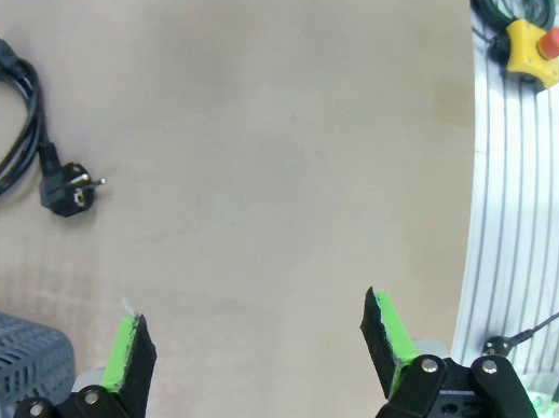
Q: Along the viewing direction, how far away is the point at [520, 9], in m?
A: It's roughly 0.479 meters from the lens.
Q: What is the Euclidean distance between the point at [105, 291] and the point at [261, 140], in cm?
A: It comes to 16.8 centimeters.
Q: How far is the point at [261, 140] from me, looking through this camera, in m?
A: Depth: 0.293 meters.
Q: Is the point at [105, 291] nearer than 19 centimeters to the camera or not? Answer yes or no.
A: No
